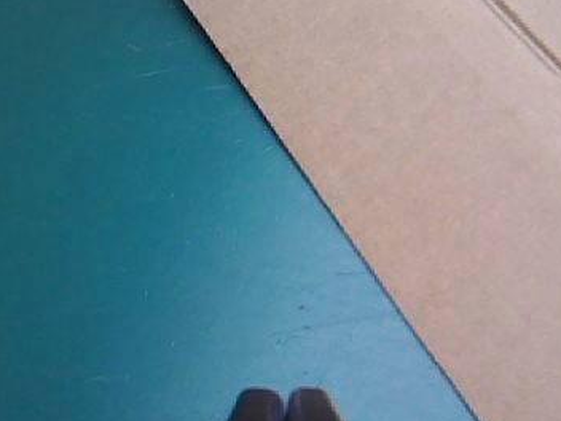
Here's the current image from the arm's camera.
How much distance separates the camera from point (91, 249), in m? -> 0.30
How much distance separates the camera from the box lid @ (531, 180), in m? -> 0.31
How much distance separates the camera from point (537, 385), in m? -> 0.27
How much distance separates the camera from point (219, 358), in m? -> 0.28
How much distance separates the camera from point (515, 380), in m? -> 0.27
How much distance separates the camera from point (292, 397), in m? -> 0.11
